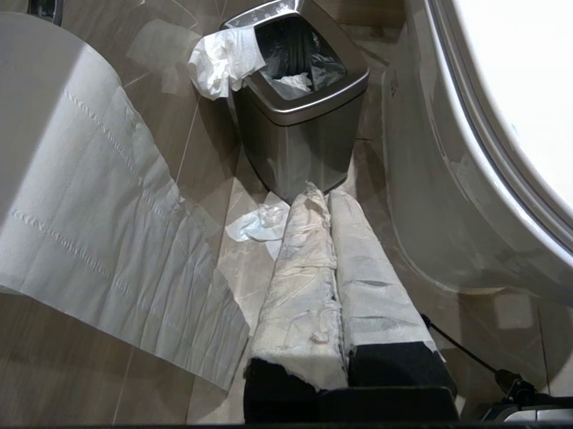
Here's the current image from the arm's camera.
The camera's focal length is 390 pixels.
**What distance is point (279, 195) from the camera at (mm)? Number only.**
785

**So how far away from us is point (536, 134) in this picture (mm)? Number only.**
321

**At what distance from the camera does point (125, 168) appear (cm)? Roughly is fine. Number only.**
19

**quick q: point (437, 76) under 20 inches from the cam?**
Yes

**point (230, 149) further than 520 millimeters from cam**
Yes

